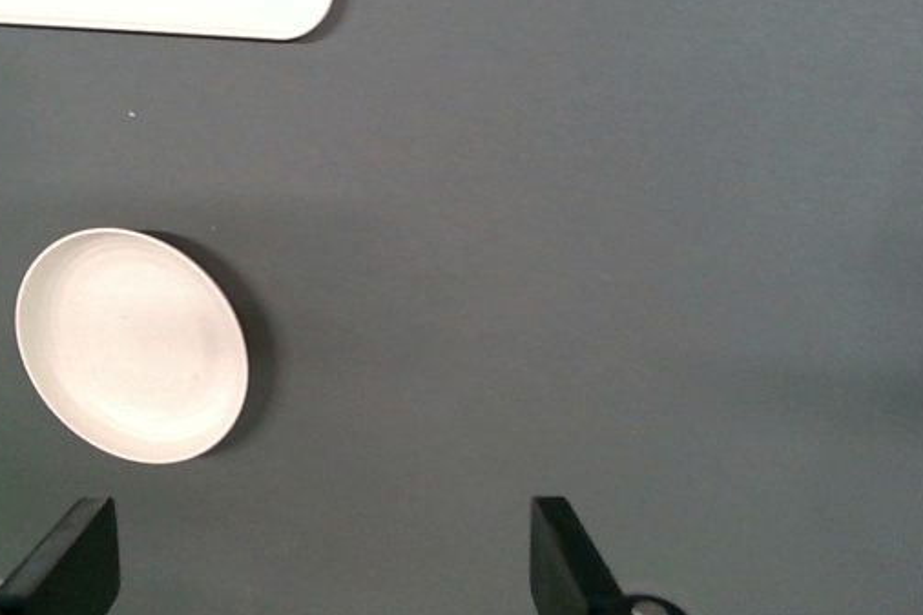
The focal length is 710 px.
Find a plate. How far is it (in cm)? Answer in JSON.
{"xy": [126, 333], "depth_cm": 56.4}
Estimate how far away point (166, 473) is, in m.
0.61
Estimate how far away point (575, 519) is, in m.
0.14
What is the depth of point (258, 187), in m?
0.51
